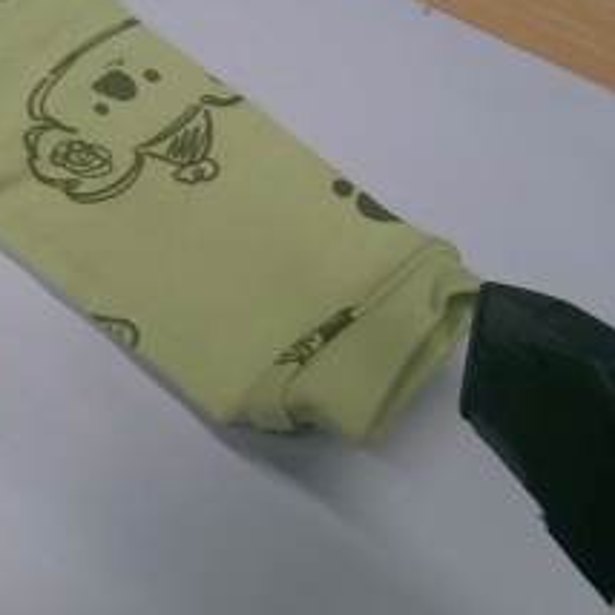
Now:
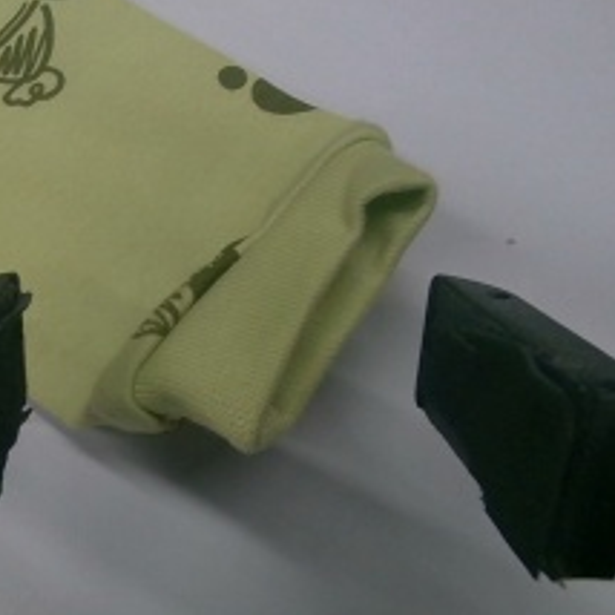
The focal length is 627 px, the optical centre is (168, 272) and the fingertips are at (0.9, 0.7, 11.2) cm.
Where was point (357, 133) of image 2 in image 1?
[440, 247]
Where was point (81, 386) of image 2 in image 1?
[229, 393]
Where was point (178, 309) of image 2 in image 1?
[312, 348]
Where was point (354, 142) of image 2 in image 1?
[438, 253]
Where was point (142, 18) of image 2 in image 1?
[278, 132]
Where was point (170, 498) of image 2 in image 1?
[284, 483]
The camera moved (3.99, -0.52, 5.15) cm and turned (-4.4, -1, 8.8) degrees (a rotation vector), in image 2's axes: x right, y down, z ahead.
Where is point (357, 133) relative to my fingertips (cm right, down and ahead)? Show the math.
In image 1: (440, 247)
Lens distortion: small
With the camera's turn undone = (440, 247) rotated by (4.4, 1, -8.8) degrees = (445, 155)
Shift in x = 445 - 357 = 88 px
Pixels from centre = 445 - 168 = 277 px
Depth = (focal length · move right - pixels from centre · move ahead) / shift = (627 · 3.99 - 277 · 5.15) / 88 = (2501.73 - 1426.55) / 88 = 1075.18 / 88 = 12.2 cm
Right of the camera = (x - centre x) · depth / focal length = (357 - 168) · 12.2 / 627 = 3.7 cm
Down from the camera = (y - centre y) · depth / focal length = (133 - 272) · 12.2 / 627 = -2.7 cm
Offset = (right, down, depth) - fingertips = (3.7, -2.7, 12.2) - (0.9, 0.7, 11.2) = (2.8, -3.4, 1.0) cm
Is that point where the fingertips would close? no
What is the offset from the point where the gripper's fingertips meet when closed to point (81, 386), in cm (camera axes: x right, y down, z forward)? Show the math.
In image 1: (229, 393)
Lens distortion: small
With the camera's turn undone = (229, 393) rotated by (4.4, 1, -8.8) degrees = (253, 333)
Shift in x = 253 - 81 = 172 px
Pixels from centre = 253 - 168 = 85 px
Depth = (focal length · move right - pixels from centre · move ahead) / shift = (627 · 3.99 - 85 · 5.15) / 172 = (2501.73 - 437.75) / 172 = 2063.98 / 172 = 12.0 cm
Right of the camera = (x - centre x) · depth / focal length = (81 - 168) · 12.0 / 627 = -1.7 cm
Down from the camera = (y - centre y) · depth / focal length = (386 - 272) · 12.0 / 627 = 2.2 cm
Offset = (right, down, depth) - fingertips = (-1.7, 2.2, 12.0) - (0.9, 0.7, 11.2) = (-2.6, 1.5, 0.8) cm
Is that point where the fingertips would close? maybe
